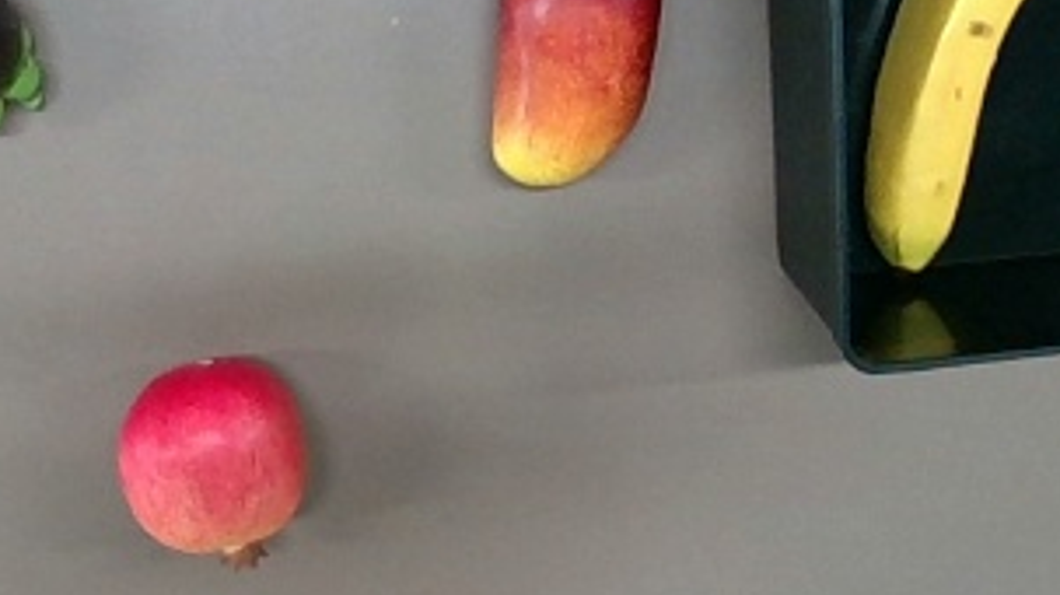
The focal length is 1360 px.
Prompt: Getting the red pomegranate to the dark-red-and-yellow mango means moving it which way on screen, right or left?
Response: Right

Prompt: Should the red pomegranate go down or up in the frame in order to reach the curved yellow banana?
Response: Up

Prompt: To bring the curved yellow banana to the red pomegranate, is the motion to the right or to the left in the image?
Response: Left

Prompt: Which way does the dark-red-and-yellow mango have to go in the picture to reach the red pomegranate? Up or down?
Response: Down

Prompt: Quick one: the red pomegranate narrower than 200 mm?
Response: Yep

